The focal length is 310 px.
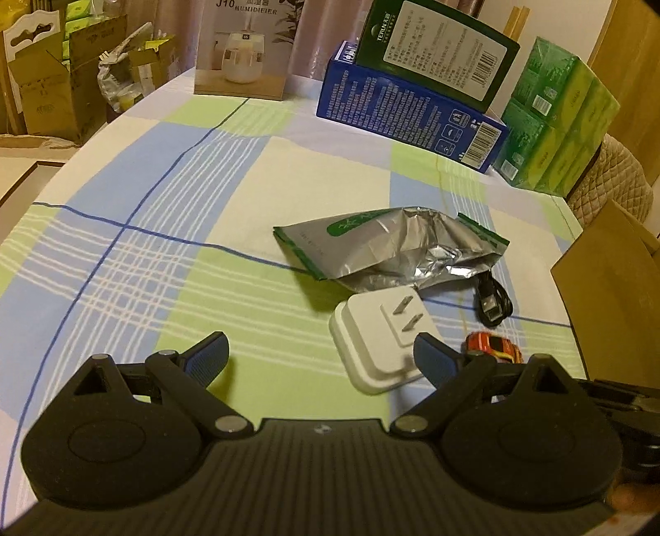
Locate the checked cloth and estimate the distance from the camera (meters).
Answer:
(165,248), 0.209 meters

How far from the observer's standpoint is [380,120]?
39.5 cm

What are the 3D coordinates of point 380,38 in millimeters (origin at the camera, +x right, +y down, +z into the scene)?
(72, -280, 309)

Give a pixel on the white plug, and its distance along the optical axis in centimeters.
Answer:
[382,338], 17.5 centimeters

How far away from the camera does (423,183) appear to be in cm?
35.3

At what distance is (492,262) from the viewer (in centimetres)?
24.2

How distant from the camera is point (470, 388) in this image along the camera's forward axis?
73 mm

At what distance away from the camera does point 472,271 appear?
0.782 ft

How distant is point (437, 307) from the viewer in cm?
23.6

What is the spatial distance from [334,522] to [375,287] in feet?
0.570

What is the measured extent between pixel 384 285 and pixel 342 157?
0.193 metres

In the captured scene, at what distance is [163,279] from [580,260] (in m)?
0.415

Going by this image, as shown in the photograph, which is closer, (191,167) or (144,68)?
(191,167)

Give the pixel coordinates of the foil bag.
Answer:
(392, 248)

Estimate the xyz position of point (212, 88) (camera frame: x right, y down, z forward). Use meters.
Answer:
(-0.158, -0.250, 0.374)

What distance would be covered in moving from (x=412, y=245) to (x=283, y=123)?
24.7 centimetres

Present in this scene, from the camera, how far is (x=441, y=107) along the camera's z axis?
0.364m

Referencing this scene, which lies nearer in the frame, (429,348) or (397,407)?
(429,348)

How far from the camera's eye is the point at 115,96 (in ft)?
2.243
